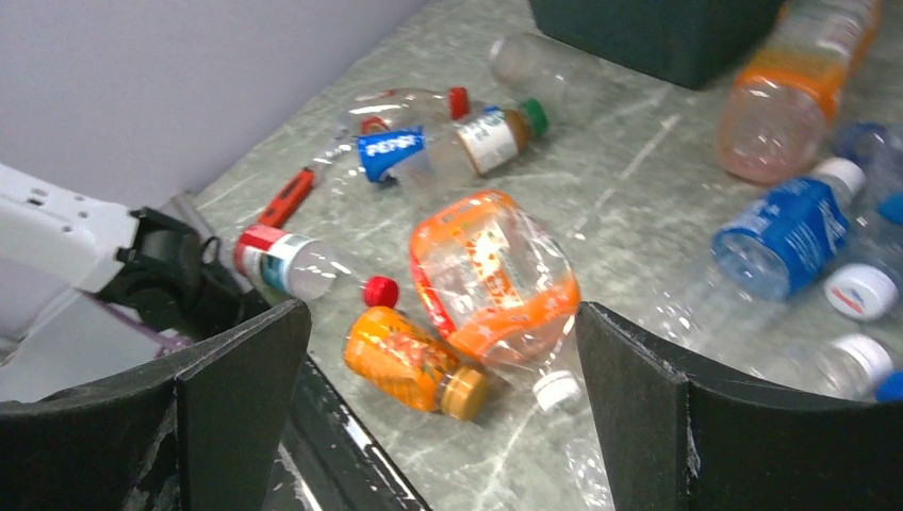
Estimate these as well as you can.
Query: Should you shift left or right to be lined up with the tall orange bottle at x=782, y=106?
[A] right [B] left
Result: [A] right
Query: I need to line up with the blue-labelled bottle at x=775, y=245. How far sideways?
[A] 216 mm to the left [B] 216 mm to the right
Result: [B] 216 mm to the right
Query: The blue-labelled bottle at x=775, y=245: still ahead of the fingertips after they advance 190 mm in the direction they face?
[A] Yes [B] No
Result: [B] No
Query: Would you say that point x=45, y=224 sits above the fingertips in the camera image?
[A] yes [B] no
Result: [A] yes
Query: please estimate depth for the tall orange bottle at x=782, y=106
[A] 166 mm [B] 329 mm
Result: [B] 329 mm
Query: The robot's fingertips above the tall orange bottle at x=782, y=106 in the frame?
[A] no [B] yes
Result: [A] no
